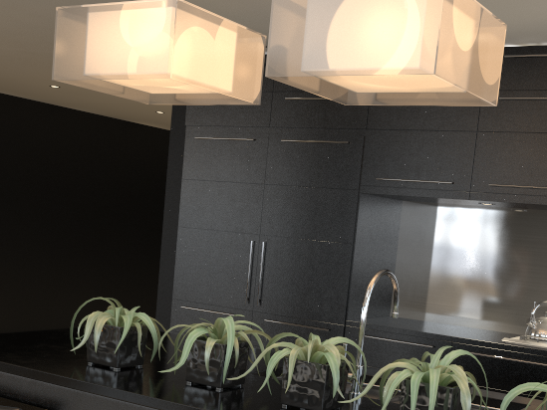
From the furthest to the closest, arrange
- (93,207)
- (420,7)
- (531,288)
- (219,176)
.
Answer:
(93,207) > (219,176) > (531,288) > (420,7)

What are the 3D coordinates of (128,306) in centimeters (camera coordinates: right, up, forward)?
(-192, -132, 1146)

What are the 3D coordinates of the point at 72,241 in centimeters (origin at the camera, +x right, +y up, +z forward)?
(-242, -43, 1053)

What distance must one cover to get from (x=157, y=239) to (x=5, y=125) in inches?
117

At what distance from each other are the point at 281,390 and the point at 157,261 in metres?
9.51

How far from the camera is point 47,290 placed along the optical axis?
1022 centimetres

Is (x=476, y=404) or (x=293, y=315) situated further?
(x=293, y=315)

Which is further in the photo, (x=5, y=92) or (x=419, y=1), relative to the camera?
(x=5, y=92)

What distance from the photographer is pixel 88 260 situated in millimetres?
10779

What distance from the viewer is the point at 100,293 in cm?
1099

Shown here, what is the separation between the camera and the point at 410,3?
8.24 feet

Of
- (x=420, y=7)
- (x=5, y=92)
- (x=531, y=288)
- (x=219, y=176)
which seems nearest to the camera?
(x=420, y=7)

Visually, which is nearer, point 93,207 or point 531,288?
point 531,288

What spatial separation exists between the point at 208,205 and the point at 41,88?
11.2 ft

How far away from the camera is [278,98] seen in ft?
19.8

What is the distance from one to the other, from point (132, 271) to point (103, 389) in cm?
898

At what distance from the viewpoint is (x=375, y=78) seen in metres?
2.78

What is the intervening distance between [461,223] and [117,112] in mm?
5597

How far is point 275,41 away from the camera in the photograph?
2730mm

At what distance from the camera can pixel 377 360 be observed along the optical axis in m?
5.51

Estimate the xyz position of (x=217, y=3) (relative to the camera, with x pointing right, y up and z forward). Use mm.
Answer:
(-299, 1056, 4846)

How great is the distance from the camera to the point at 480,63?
2.75 m

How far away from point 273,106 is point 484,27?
335 centimetres
